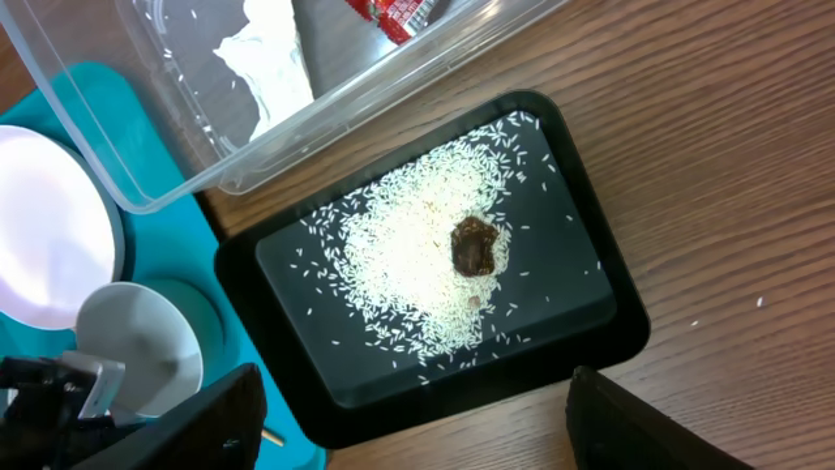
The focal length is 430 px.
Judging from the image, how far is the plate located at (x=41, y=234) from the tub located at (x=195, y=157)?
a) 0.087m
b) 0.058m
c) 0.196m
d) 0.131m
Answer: c) 0.196m
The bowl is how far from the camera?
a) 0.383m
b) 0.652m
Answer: a) 0.383m
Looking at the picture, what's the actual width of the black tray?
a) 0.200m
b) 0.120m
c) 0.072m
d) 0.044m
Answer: a) 0.200m
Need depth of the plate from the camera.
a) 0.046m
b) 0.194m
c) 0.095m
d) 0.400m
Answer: d) 0.400m
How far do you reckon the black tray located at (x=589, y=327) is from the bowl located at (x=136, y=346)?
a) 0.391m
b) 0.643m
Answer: a) 0.391m
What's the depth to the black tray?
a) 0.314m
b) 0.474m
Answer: a) 0.314m
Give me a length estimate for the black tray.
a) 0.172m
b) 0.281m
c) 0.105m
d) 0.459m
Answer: b) 0.281m
